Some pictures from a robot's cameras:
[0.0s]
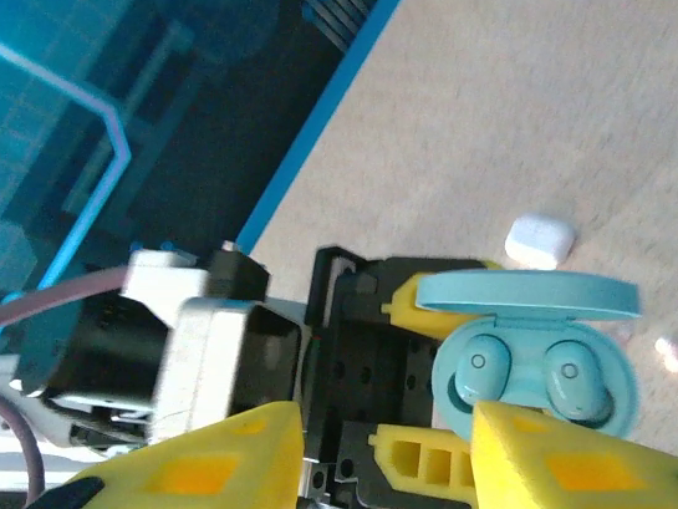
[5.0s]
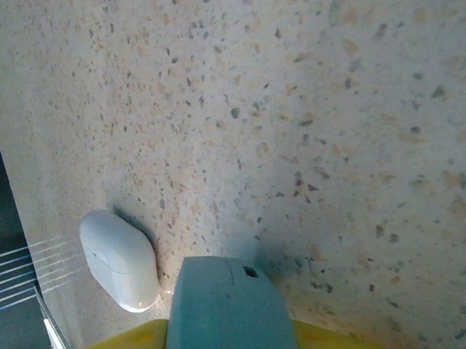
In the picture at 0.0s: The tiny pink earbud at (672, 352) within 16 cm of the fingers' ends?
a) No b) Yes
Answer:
a) No
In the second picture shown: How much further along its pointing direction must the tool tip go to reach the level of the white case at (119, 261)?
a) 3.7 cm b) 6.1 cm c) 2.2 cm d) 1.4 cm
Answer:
b) 6.1 cm
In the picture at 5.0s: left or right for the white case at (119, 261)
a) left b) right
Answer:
a) left
